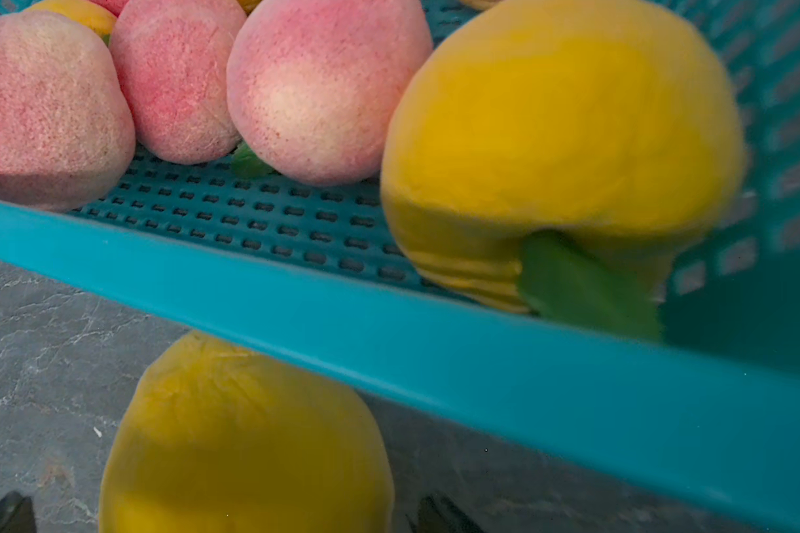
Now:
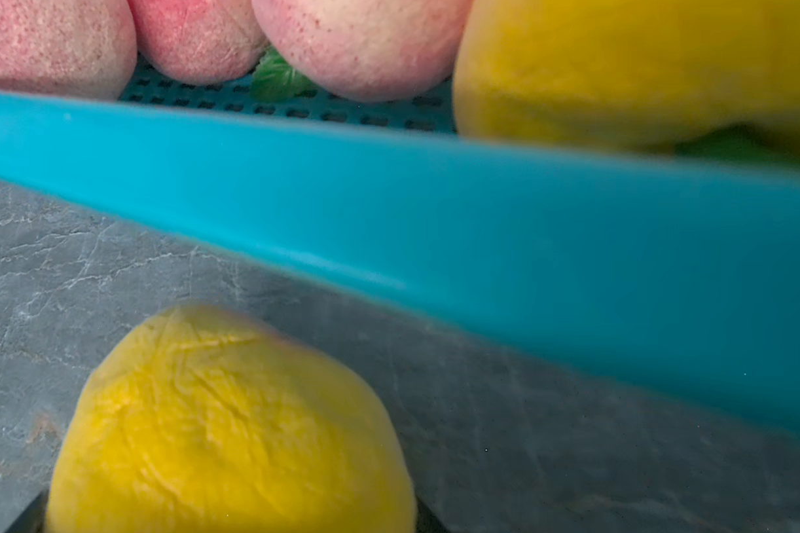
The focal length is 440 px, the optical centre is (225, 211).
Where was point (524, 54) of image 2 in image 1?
[415, 175]
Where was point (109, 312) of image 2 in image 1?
[111, 364]
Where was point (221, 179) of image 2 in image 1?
[206, 291]
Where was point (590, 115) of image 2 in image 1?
[459, 218]
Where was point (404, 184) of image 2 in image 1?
[301, 300]
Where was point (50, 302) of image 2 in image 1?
[57, 357]
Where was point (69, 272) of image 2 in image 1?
[74, 328]
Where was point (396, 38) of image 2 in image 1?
[337, 146]
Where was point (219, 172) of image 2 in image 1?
[205, 287]
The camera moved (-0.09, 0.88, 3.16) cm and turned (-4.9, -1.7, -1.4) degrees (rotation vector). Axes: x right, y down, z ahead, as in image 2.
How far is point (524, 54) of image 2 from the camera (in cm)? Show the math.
In image 1: (415, 175)
Lens distortion: small, but non-square pixels can throw off triangulation
Estimated depth ≈ 7.7 cm
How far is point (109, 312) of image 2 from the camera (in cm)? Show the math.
In image 1: (111, 364)
Lens distortion: small, but non-square pixels can throw off triangulation
Estimated depth ≈ 18.0 cm
